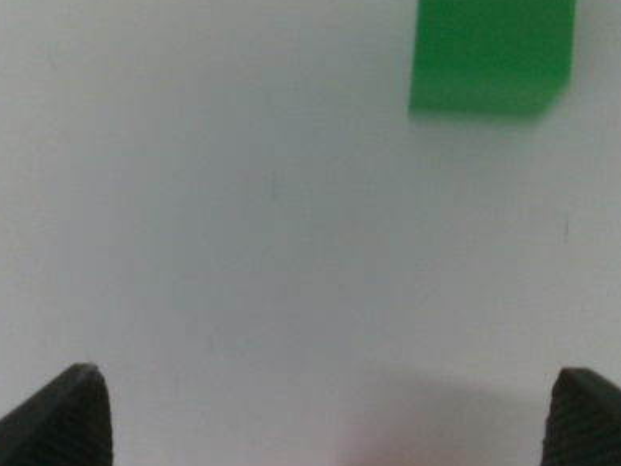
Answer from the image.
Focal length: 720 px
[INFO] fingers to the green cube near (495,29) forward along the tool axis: 0.139 m
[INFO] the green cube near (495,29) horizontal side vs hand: right
